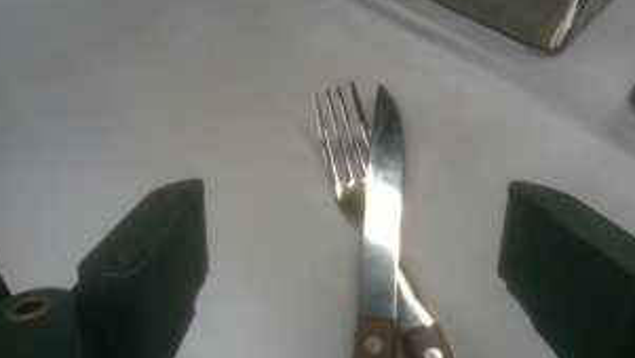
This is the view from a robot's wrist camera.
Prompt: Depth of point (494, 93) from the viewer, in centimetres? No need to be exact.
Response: About 21 cm.

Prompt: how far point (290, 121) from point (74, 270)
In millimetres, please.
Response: About 112 mm.

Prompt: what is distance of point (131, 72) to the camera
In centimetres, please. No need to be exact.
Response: About 25 cm.

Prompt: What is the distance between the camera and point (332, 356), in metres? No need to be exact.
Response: About 0.16 m.

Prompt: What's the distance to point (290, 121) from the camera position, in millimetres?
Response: About 217 mm.

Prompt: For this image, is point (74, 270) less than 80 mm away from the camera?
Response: No.

